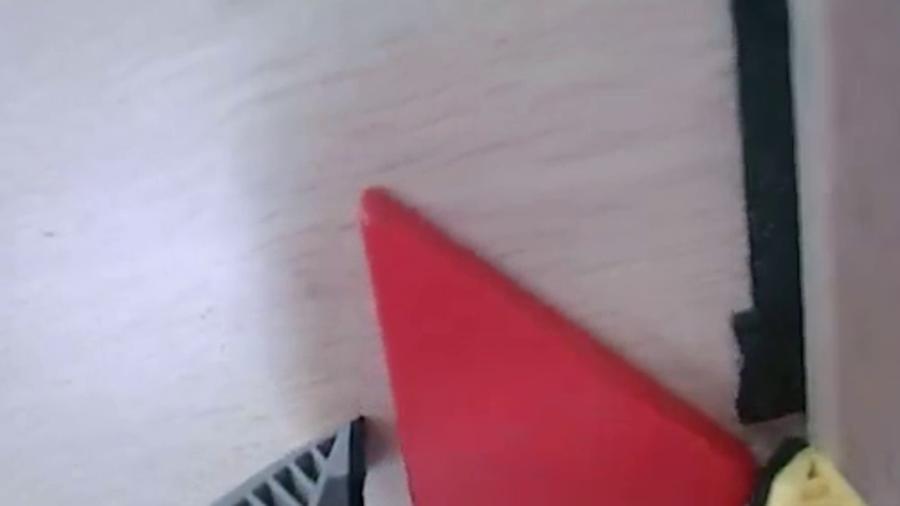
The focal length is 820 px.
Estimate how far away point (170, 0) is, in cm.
8.2
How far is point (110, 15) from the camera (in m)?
0.083
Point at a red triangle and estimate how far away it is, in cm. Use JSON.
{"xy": [535, 465], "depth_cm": 11.5}
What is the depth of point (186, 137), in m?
0.090
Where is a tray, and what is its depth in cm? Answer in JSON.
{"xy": [868, 175], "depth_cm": 8.8}
